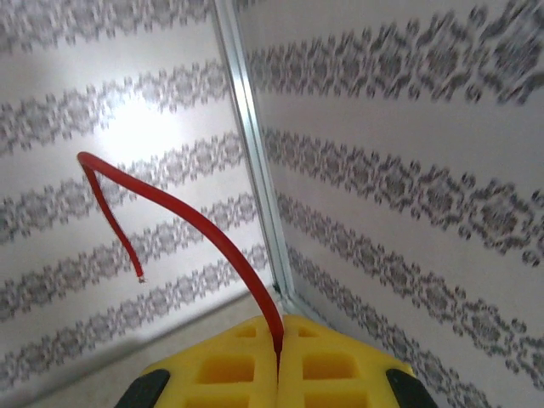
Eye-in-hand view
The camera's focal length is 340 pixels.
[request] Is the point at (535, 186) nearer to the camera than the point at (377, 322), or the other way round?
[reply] the point at (535, 186)
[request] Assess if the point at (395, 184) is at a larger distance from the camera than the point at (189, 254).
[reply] nope
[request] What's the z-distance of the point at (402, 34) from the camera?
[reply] around 30.7 centimetres
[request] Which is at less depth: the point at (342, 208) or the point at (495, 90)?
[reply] the point at (495, 90)
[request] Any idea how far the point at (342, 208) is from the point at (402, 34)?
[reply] around 25.8 centimetres
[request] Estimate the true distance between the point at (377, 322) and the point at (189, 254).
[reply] around 39.5 centimetres
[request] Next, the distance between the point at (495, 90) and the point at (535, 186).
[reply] around 8.0 centimetres
